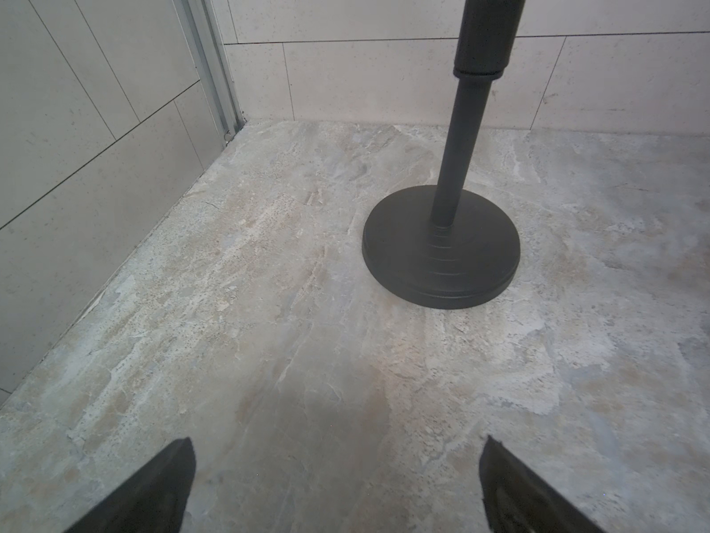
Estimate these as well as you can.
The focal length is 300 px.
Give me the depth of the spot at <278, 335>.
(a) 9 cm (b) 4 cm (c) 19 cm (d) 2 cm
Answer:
c
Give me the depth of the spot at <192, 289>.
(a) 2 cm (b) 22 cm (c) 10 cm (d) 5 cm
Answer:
b
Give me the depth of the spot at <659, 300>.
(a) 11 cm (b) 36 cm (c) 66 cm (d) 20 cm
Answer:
d
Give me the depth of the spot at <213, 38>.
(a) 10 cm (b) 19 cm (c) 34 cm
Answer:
c
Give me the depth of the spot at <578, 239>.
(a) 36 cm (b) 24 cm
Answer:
b
